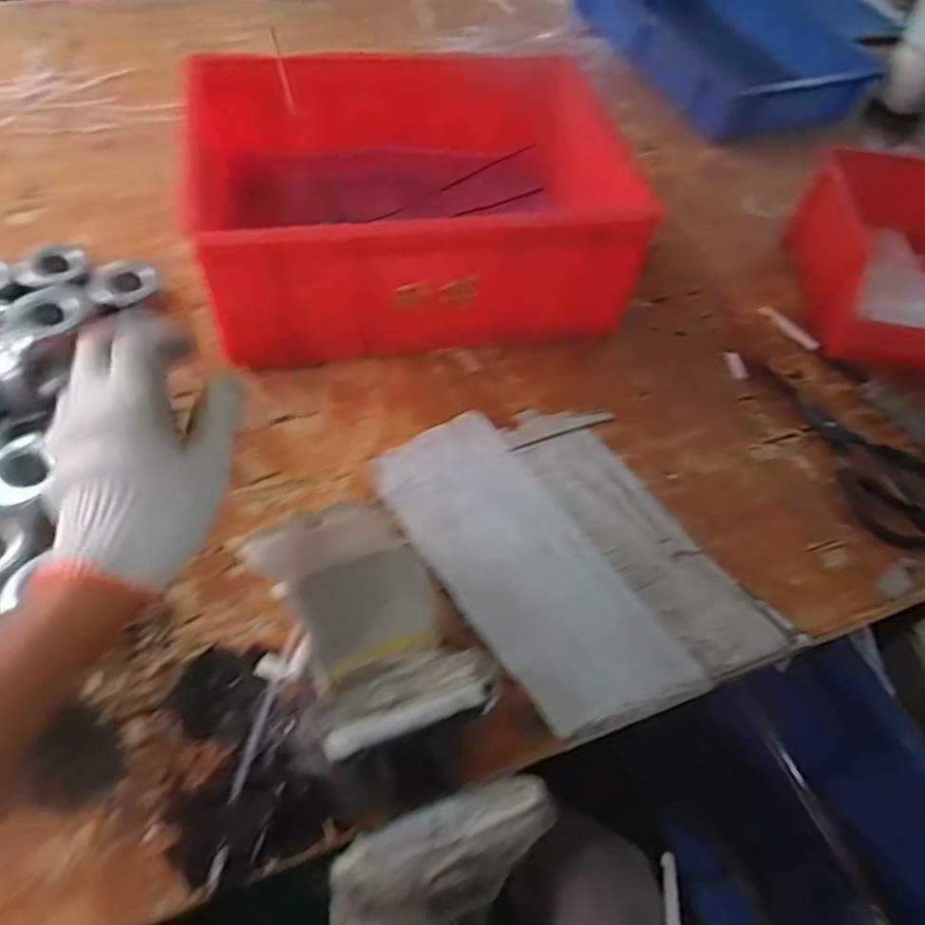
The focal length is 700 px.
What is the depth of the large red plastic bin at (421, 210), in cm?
70.9
